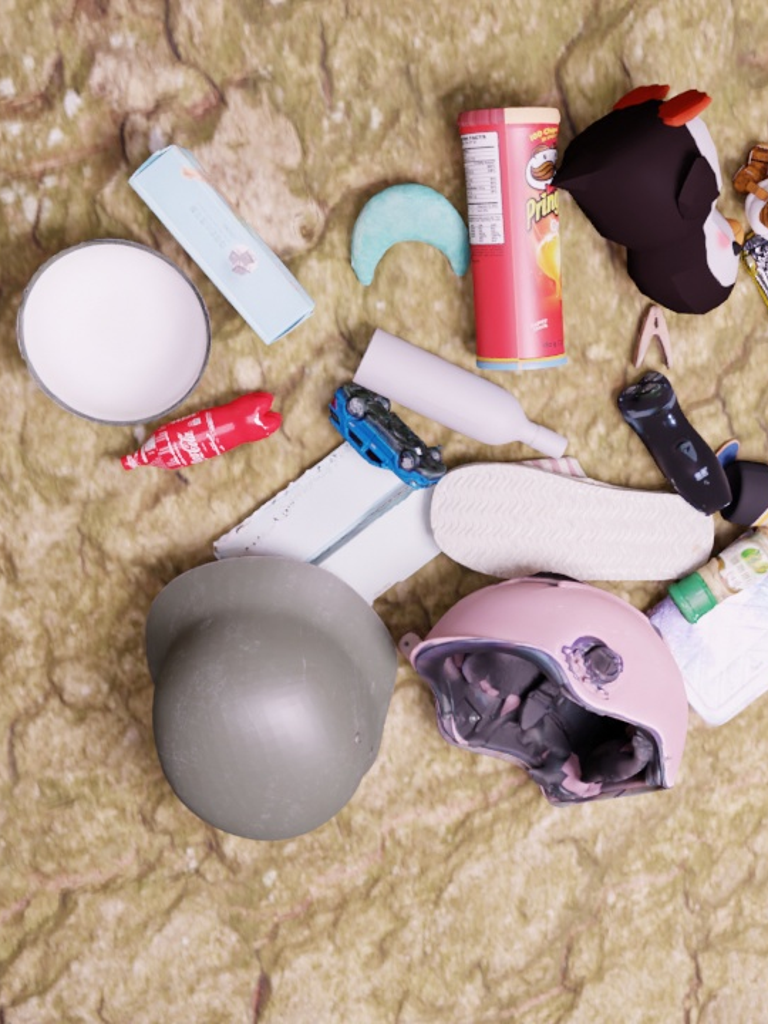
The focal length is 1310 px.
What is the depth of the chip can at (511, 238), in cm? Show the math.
Opposite edges: (509, 107), (514, 371)
Real size parallel to the image plane ≈ 22.6 cm
Apparent size = √((514 − 509)² + (371 − 107)²) = 264 px
Distance from the camera = focal length × real size ÷ apparent size = 1310 × 22.6 ÷ 264 = 112.1 cm
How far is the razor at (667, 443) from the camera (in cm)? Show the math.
Opposite edges: (634, 381), (719, 512)
Real size parallel to the image plane ≈ 14.1 cm
Apparent size = √((719 − 634)² + (512 − 381)²) = 156 px
Distance from the camera = focal length × real size ÷ apparent size = 1310 × 14.1 ÷ 156 = 118.4 cm
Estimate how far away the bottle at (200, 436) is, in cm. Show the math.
Opposite edges: (121, 465), (273, 410)
Real size parallel to the image plane ≈ 14.2 cm
Apparent size = √((273 − 121)² + (465 − 410)²) = 162 px
Distance from the camera = focal length × real size ÷ apparent size = 1310 × 14.2 ÷ 162 = 114.8 cm
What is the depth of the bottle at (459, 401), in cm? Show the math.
Opposite edges: (363, 355), (565, 452)
Real size parallel to the image plane ≈ 20.0 cm
Apparent size = √((565 − 363)² + (452 − 355)²) = 224 px
Distance from the camera = focal length × real size ÷ apparent size = 1310 × 20.0 ÷ 224 = 117.0 cm
